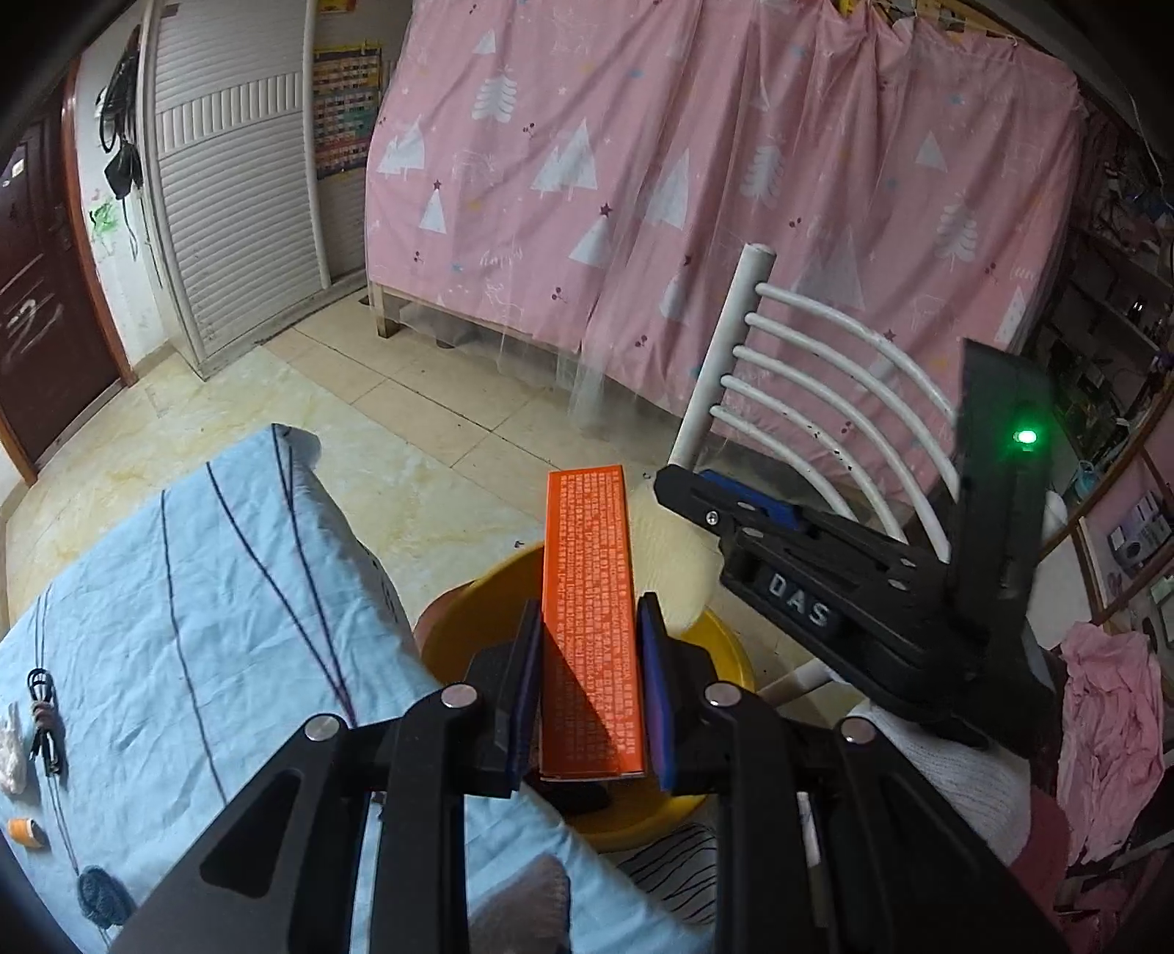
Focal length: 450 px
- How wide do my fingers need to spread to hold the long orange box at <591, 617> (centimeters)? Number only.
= 2.3
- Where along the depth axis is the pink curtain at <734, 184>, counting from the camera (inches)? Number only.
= 32.7
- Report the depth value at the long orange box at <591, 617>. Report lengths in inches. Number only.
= 4.4
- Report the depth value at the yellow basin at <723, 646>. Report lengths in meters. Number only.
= 0.327
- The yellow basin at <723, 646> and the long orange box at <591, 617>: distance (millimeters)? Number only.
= 254
